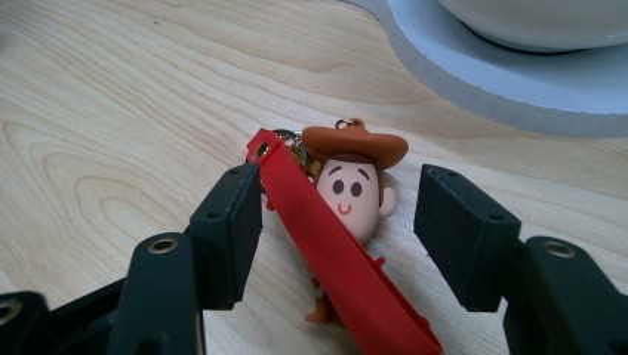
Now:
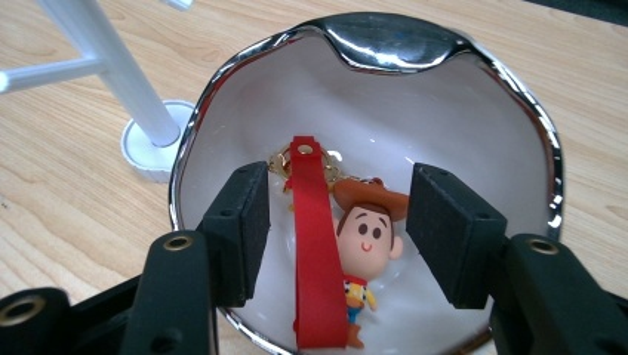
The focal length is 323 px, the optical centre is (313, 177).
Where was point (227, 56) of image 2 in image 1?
out of view
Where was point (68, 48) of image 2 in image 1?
out of view
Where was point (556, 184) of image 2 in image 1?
out of view
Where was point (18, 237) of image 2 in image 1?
[172, 42]
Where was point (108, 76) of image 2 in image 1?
out of view
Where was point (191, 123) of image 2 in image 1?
out of view
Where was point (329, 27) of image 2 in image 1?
out of view
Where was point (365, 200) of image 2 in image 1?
moved
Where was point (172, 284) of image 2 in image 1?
on the gripper
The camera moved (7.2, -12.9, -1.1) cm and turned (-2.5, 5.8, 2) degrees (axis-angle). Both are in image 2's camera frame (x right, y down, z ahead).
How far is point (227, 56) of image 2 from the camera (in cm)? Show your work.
Match in image 1: out of view, so can't triangulate
Depth by eye ≈ 26.7 cm
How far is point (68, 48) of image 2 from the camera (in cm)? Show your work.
Match in image 1: out of view, so can't triangulate
Depth by eye ≈ 27.9 cm
